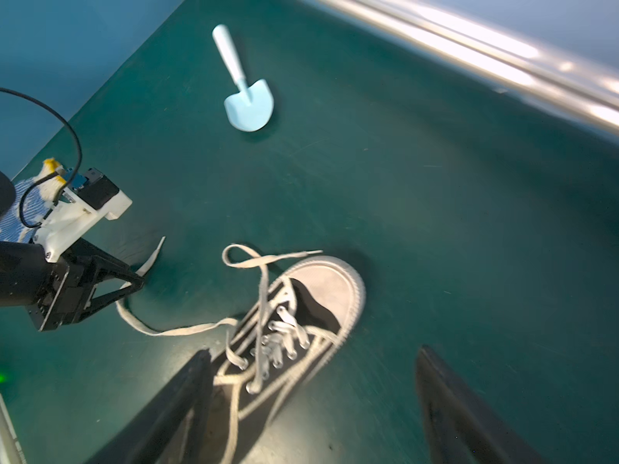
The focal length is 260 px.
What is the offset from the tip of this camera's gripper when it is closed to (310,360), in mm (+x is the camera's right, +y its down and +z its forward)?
(2, 70, 160)

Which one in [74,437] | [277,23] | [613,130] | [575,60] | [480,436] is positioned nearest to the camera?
[480,436]

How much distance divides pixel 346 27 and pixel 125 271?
459 millimetres

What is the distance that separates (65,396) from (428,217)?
19.69 inches

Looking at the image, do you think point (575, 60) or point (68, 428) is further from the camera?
point (68, 428)

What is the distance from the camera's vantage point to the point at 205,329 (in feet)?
1.09

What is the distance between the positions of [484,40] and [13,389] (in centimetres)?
70.2

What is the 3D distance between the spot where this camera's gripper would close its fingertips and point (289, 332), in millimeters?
174

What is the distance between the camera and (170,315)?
34.6 cm

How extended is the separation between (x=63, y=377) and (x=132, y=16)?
580 millimetres

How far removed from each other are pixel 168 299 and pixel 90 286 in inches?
3.78

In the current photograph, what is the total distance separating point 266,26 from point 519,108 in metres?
0.41

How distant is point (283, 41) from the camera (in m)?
0.42

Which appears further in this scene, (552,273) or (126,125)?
(126,125)

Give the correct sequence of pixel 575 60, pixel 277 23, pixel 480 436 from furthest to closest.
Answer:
pixel 277 23
pixel 575 60
pixel 480 436

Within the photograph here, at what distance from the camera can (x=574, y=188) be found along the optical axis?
0.29 m

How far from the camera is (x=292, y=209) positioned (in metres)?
0.35

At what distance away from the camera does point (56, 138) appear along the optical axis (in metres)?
0.47

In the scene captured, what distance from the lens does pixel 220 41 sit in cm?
41.1

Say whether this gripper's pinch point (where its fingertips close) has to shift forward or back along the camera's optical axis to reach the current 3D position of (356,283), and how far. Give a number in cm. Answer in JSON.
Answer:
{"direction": "forward", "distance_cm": 17.9}

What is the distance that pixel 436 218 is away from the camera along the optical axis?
0.31 metres

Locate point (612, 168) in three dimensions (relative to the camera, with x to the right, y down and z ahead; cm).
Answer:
(33.5, -6.6, 28.5)

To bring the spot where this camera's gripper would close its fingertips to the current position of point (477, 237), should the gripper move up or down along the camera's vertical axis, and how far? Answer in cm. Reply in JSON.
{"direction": "up", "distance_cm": 3.9}

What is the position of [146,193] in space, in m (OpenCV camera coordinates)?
(-0.253, -0.058, 0.402)

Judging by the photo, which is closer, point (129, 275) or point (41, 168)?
point (129, 275)

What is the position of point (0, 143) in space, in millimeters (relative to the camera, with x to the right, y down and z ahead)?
(-567, -152, 467)

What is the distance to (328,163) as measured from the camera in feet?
1.16
